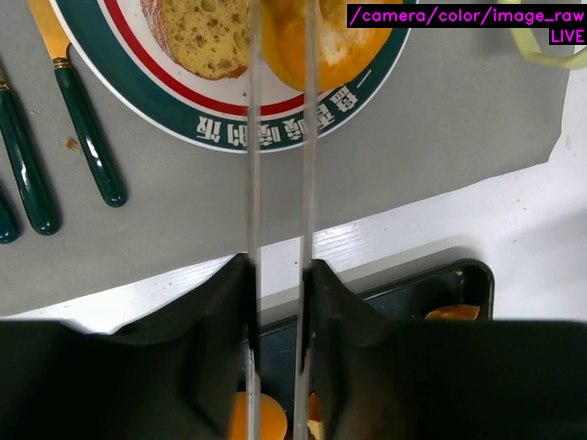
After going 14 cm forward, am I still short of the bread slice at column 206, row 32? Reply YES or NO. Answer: NO
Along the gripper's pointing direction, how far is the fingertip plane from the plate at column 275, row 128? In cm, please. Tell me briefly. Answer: Roughly 10.5 cm.
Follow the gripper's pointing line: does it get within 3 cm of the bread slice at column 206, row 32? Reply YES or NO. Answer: NO
